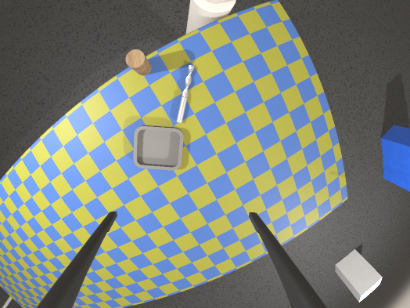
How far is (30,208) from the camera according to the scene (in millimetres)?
372

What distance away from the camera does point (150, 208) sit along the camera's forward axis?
414 mm

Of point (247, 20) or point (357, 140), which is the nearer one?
point (247, 20)

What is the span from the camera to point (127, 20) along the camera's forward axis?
82.9 centimetres

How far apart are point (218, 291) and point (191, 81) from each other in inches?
63.25

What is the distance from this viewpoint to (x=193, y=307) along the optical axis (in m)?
1.388

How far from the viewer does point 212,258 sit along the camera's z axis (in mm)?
473

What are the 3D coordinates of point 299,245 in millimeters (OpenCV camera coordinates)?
(772, 709, 1348)

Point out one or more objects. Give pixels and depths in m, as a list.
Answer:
- cylinder (138, 62): 0.267 m
- tray (158, 147): 0.382 m

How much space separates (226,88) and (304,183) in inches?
11.69

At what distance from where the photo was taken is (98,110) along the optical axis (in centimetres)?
34.9

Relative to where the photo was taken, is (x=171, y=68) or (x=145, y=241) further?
(x=145, y=241)

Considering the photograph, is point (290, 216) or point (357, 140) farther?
point (357, 140)

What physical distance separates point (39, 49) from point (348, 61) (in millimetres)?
1990

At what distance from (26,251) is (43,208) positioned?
23.4 cm

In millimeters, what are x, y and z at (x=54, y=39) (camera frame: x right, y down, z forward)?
(-837, -675, 774)

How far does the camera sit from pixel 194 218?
0.434 meters

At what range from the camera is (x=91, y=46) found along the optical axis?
832 millimetres
